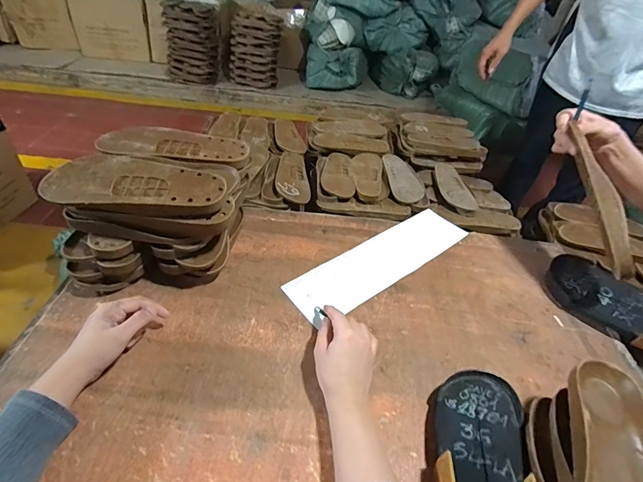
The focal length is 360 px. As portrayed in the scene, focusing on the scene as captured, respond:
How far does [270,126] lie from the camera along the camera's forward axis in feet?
4.545

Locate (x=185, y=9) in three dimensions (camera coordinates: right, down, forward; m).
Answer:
(-0.832, -1.411, 2.167)

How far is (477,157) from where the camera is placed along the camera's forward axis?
4.330 feet

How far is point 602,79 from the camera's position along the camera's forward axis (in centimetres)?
111.6

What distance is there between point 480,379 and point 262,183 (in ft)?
2.427

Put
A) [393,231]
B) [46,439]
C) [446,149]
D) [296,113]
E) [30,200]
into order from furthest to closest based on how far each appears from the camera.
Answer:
[296,113]
[30,200]
[446,149]
[393,231]
[46,439]

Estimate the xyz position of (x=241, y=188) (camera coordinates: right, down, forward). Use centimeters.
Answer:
(-14.4, -9.4, 64.3)

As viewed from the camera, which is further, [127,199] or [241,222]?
[241,222]

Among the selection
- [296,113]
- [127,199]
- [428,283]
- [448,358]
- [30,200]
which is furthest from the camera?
[296,113]

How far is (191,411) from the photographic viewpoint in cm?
42.8

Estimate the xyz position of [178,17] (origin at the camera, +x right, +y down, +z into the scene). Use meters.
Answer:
(-0.895, -1.400, 2.224)

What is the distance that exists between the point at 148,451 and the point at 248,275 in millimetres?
280

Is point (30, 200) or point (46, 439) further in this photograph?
point (30, 200)

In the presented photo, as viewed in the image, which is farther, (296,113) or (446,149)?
(296,113)

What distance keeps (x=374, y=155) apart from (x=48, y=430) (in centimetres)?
106.9

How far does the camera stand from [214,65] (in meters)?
2.420

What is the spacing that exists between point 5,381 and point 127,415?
0.163 meters

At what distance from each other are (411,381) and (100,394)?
1.298 feet

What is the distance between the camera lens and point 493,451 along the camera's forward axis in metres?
0.416

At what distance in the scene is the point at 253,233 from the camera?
0.678 metres

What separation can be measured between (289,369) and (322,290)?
148mm

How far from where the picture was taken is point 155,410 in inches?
16.65

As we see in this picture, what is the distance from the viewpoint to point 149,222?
1.619 ft
